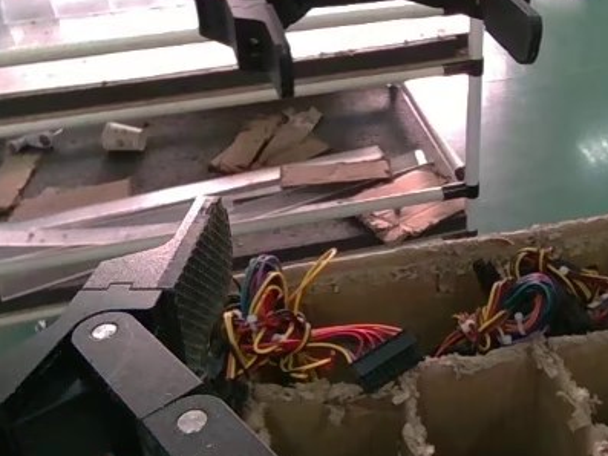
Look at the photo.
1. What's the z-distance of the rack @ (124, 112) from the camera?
roughly 113.0 cm
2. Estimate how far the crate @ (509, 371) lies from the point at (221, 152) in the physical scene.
roughly 131.2 cm
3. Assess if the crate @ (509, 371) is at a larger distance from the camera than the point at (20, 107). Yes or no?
no
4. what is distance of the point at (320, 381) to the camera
roughly 40.8 cm
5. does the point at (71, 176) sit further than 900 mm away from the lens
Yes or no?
yes
